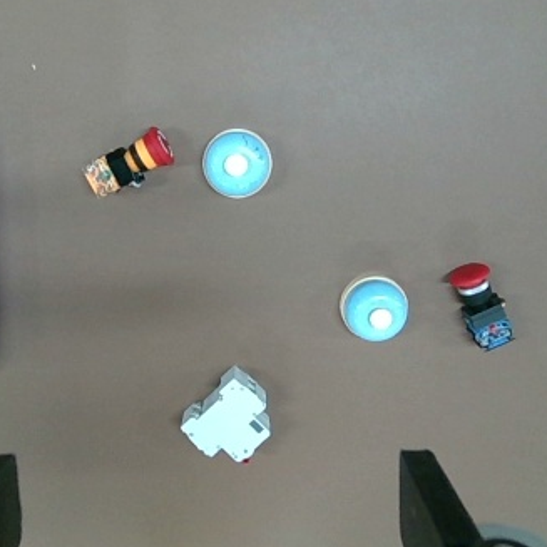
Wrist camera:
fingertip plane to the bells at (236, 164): 0.418 m
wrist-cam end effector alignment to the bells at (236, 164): right 0.002 m and up 0.068 m
